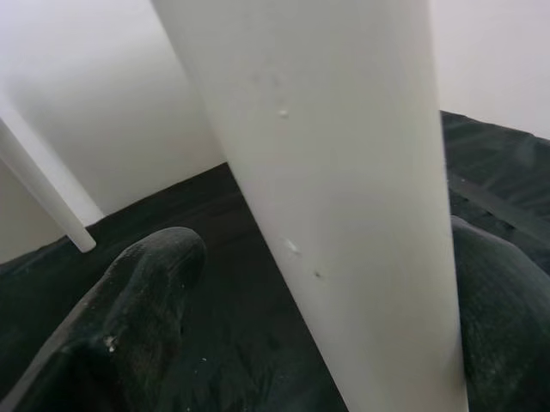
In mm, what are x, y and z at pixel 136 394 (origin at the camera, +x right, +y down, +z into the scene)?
(-24, 34, 61)

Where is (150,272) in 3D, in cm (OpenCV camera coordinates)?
(-2.5, 1.4, 6.9)

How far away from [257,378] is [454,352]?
20.0 centimetres

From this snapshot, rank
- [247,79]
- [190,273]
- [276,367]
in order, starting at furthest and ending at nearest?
1. [276,367]
2. [190,273]
3. [247,79]

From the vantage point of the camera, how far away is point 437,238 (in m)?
0.07

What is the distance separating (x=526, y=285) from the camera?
6.1 cm

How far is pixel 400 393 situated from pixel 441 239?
3.7 centimetres

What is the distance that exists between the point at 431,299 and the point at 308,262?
1.00 inches

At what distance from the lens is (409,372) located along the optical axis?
73 millimetres

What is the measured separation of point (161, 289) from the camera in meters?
0.07

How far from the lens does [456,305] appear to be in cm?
6.8

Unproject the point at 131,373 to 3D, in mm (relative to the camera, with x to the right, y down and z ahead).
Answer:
(-25, 31, 61)

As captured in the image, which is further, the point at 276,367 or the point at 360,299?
the point at 276,367

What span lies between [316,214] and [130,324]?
0.04 metres

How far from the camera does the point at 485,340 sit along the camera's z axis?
0.06 meters

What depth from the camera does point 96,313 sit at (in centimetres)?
6.0

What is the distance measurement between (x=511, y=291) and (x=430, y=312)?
14 mm

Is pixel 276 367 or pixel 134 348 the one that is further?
pixel 276 367

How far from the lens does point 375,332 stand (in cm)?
6.9

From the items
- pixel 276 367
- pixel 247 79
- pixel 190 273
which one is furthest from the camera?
pixel 276 367

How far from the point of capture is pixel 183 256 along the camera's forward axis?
0.08 metres

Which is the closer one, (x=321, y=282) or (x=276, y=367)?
(x=321, y=282)
